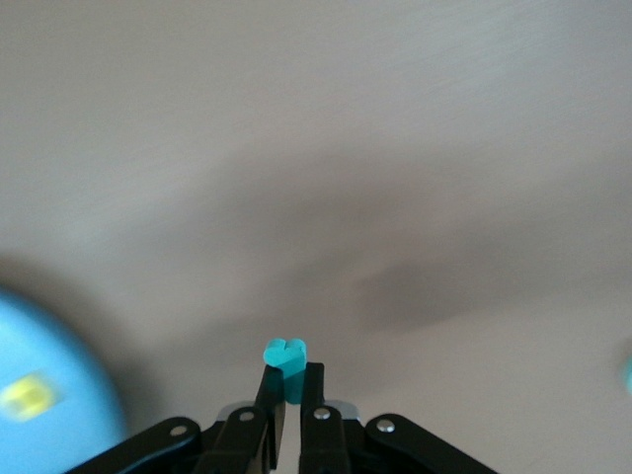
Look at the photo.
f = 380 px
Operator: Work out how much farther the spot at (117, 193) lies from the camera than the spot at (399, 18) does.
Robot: Approximately 42 millimeters.
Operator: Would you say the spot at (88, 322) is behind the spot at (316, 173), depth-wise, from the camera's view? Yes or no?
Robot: yes
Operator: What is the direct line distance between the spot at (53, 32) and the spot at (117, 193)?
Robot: Close to 77 millimeters.
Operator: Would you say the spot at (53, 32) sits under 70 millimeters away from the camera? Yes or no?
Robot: no
